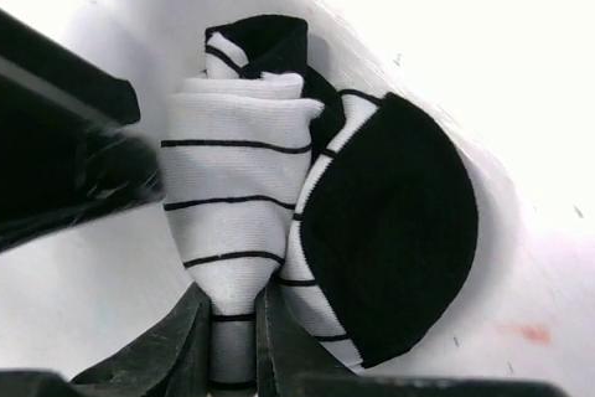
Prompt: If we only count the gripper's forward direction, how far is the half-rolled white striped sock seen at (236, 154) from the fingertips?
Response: About 0.9 centimetres

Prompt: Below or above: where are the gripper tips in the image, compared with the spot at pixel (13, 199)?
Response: Below

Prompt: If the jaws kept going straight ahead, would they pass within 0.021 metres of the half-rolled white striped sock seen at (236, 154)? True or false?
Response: False

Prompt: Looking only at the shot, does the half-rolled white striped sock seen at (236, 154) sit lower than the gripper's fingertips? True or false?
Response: False

